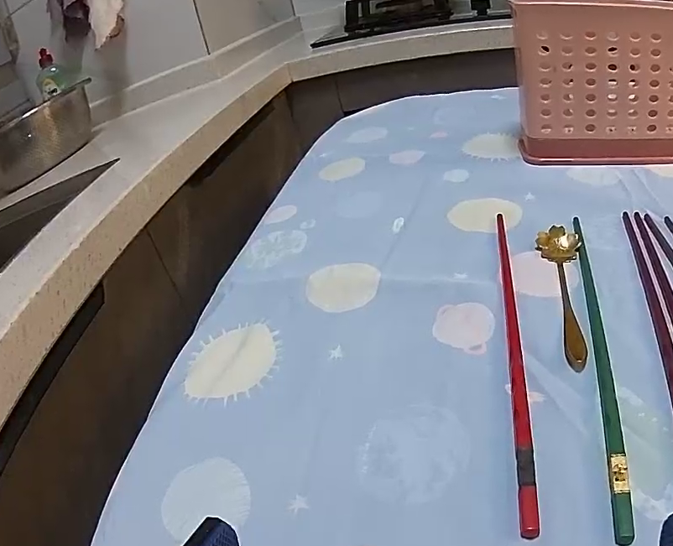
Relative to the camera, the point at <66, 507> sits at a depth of 34.1 centimetres.
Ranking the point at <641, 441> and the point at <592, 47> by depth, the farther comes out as the point at <592, 47>.
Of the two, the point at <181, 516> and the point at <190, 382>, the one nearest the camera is the point at <181, 516>.
